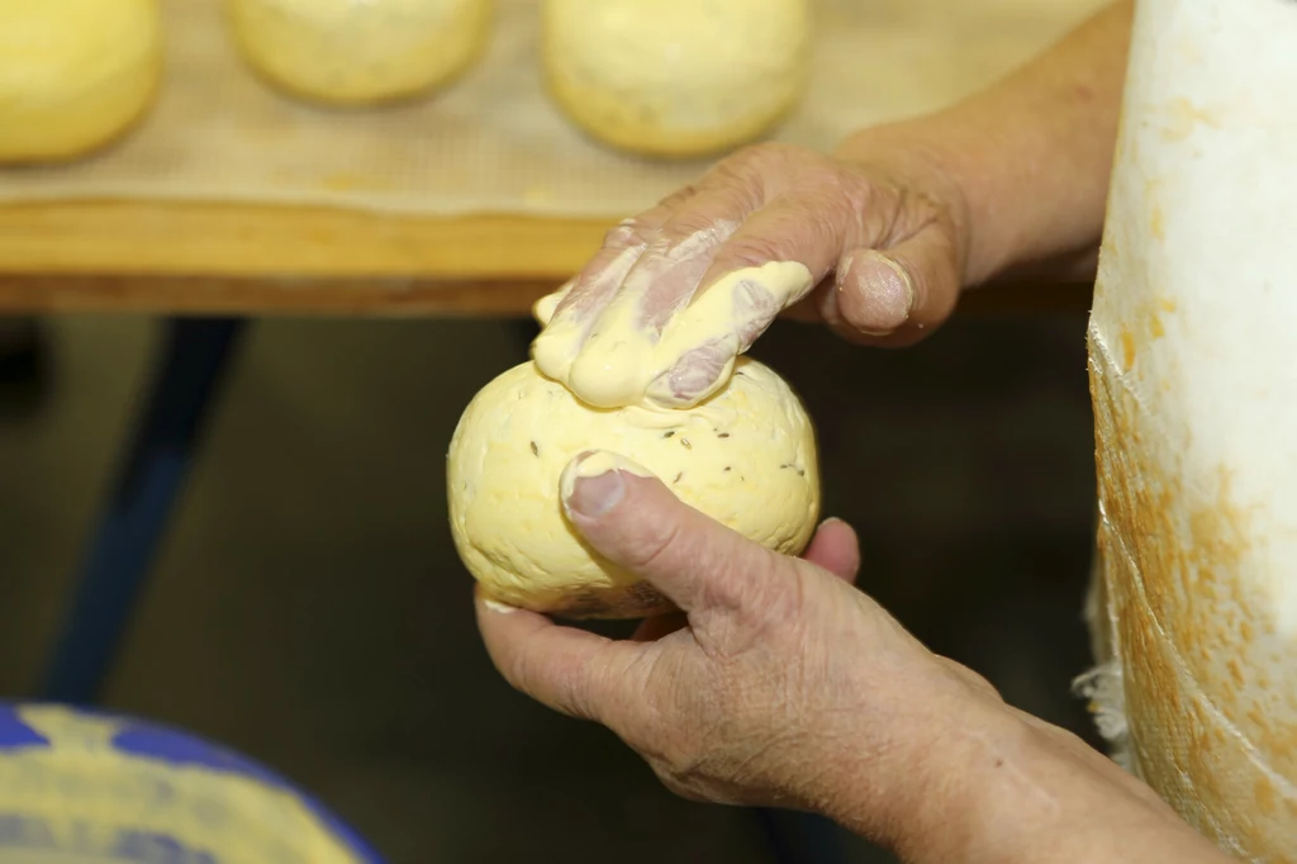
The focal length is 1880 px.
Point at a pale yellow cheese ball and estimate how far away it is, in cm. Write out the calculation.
Position in the image: (674, 446)
Opposite edges: (451, 511), (815, 449)
Size in pixels = sqrt((815 - 451)^2 + (511 - 449)^2) = 369 px
True size ≈ 11.5 cm
Depth = focal length * true size / size in pixels = 1880 * 11.5 / 369 = 58.6 cm
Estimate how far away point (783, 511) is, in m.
0.60
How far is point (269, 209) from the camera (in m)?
0.81
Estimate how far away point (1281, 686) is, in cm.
51.8
